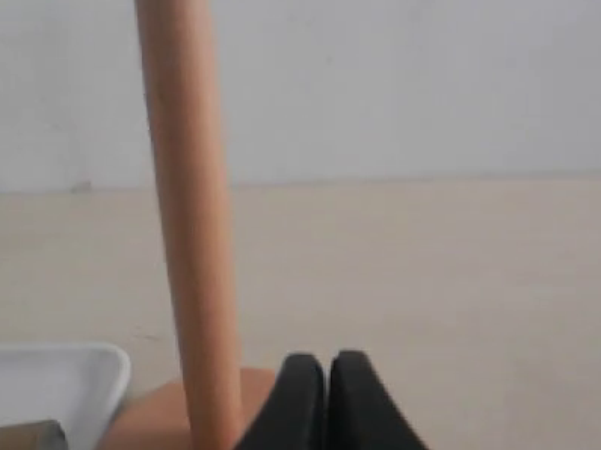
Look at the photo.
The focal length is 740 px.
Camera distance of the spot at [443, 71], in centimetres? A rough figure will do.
It's about 65 centimetres away.

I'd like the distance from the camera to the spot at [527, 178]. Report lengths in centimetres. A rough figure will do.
Depth: 70 centimetres.

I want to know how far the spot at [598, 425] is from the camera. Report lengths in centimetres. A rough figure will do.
Estimated at 40 centimetres.

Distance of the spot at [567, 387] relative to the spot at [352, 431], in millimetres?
Straight line: 377 millimetres.

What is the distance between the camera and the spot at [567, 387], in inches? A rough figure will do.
Close to 17 inches.

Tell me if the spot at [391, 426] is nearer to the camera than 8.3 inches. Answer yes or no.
Yes

